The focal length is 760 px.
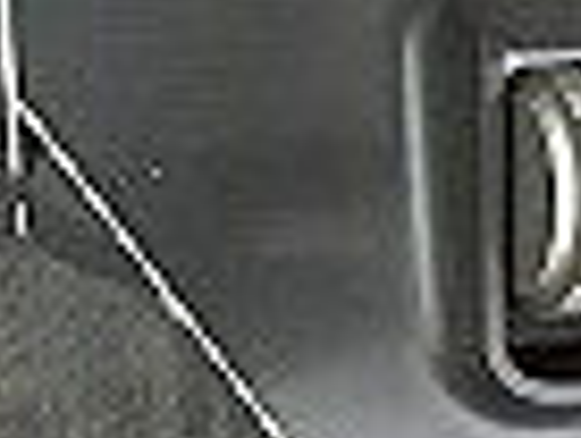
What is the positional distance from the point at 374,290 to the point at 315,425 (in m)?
0.076

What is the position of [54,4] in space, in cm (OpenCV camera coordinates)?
(-10.9, -10.0, 37.8)

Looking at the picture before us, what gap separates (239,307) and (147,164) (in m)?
0.083

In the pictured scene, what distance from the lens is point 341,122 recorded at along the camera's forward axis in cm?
39.5

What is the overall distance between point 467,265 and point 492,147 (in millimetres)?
63

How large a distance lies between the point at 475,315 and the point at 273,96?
0.152 metres

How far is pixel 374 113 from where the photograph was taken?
39.8 cm

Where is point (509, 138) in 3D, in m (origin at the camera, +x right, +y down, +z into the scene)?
(0.108, -0.040, 0.366)

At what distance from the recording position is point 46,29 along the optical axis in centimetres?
37.8

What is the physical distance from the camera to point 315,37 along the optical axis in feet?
1.294

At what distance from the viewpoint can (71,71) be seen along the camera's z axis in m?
0.378

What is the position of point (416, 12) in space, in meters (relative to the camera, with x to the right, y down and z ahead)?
(0.067, -0.109, 0.402)

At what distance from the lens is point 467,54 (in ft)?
1.212

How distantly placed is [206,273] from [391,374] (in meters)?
0.110

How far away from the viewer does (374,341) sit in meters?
0.393

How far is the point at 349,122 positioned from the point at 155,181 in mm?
102

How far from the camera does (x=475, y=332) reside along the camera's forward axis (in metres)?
0.380

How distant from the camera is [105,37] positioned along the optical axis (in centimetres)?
38.0
